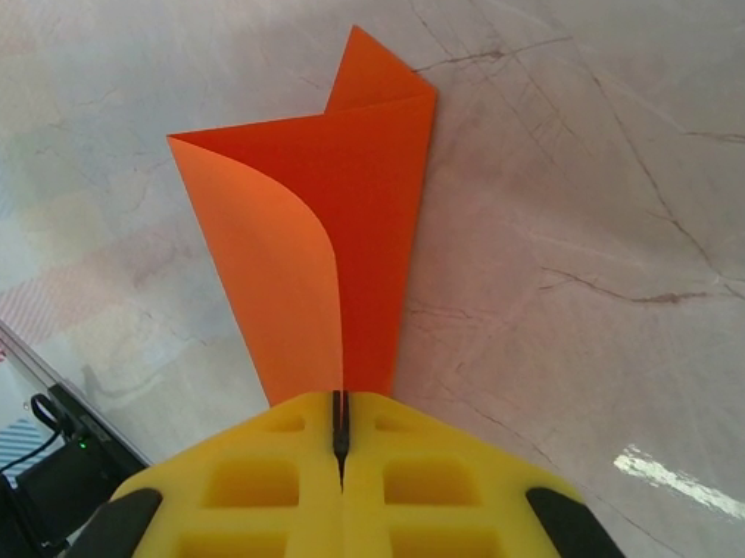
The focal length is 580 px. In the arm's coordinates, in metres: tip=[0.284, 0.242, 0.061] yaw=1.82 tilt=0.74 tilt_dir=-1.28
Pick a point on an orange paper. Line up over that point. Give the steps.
Orange paper: at (276, 174)
Going straight down, the gripper lands at: (503, 281)
Error right in the picture ≈ -0.036 m
Error up in the picture ≈ 0.026 m
Picture right, in the arm's axes = (cos(yaw), sin(yaw)) = (cos(1.82), sin(1.82)) = (-0.247, 0.969)
Picture up, in the arm's axes = (-sin(yaw), cos(yaw)) = (-0.969, -0.247)
Move = error right × picture right + error up × picture up = -0.036 × (-0.247, 0.969) + 0.026 × (-0.969, -0.247) = (-0.016, -0.041) m
Target = tip + move = (0.284, 0.242) + (-0.016, -0.041) = (0.268, 0.201) m
Distance to move = √((-0.016)² + (-0.041)²) = 0.044 m
Lined up already (within 0.02 m)? 0.044 ≥ 0.02, so no
